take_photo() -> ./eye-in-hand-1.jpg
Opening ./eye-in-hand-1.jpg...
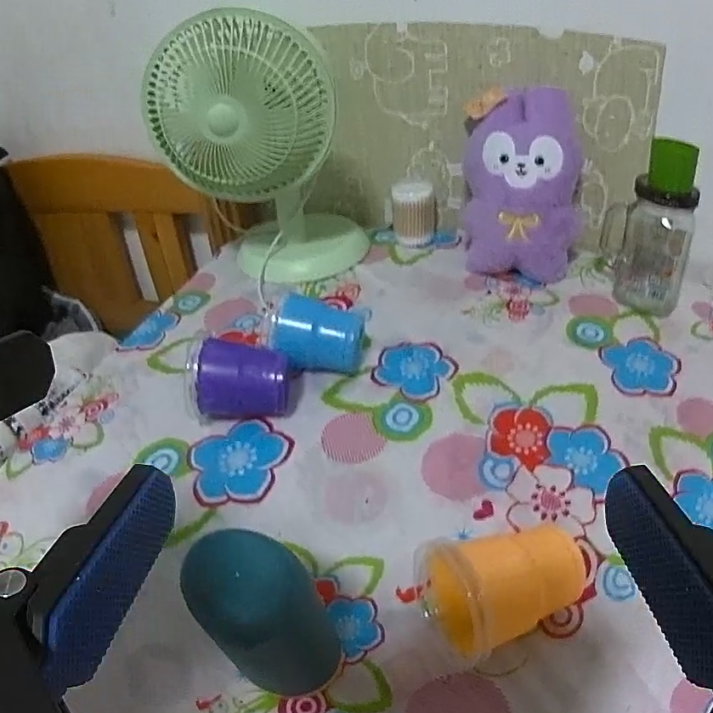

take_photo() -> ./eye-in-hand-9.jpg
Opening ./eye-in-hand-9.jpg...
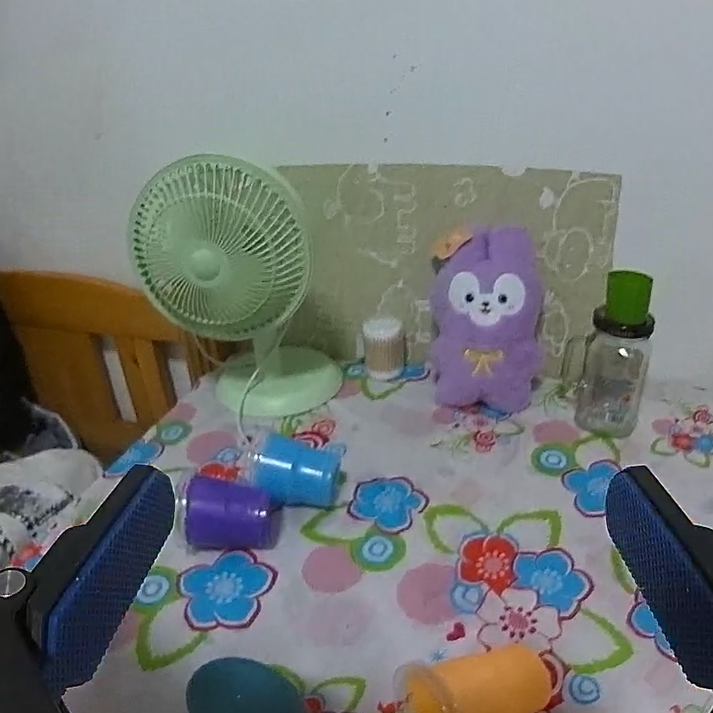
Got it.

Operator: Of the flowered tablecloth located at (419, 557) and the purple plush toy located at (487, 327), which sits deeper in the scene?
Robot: purple plush toy
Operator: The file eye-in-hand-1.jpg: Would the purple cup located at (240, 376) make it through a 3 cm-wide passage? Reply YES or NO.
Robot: NO
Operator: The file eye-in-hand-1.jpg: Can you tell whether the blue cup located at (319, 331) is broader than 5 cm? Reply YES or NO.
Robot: YES
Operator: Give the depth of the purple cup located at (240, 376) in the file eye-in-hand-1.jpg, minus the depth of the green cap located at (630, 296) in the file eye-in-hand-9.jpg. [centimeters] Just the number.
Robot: -11.0
